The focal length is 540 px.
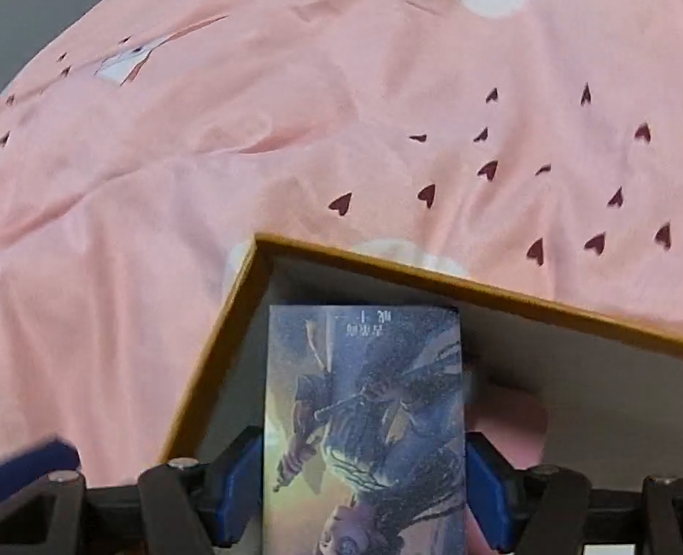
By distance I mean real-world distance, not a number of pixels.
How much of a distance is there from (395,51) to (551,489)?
37.1cm

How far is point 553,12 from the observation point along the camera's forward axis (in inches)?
14.81

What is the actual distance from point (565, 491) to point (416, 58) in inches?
14.36

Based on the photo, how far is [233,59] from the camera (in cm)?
39.5

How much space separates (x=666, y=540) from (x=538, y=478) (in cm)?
3.3

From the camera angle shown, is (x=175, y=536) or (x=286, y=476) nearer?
(x=175, y=536)

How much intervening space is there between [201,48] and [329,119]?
147 mm

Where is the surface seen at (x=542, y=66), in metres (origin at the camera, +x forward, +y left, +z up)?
(0.356, -0.141, 0.153)

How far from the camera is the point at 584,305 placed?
0.23m

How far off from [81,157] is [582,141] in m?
0.33

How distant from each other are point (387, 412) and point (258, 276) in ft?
0.25

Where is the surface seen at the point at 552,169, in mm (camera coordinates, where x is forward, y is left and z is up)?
(296, -120, 63)

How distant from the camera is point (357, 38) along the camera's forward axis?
0.41 metres

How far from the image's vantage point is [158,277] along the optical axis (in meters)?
0.28

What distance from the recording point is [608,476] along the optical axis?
0.20 m

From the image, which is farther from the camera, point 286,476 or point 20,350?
point 20,350

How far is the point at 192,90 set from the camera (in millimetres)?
369

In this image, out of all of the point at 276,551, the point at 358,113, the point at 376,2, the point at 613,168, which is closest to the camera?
the point at 276,551

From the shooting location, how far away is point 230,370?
18.1cm

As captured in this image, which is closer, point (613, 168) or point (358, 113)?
point (613, 168)

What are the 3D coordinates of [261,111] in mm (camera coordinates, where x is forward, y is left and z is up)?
(357, 54, 111)

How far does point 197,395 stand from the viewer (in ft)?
0.56

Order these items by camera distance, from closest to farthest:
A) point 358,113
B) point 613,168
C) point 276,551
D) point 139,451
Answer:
1. point 276,551
2. point 139,451
3. point 613,168
4. point 358,113
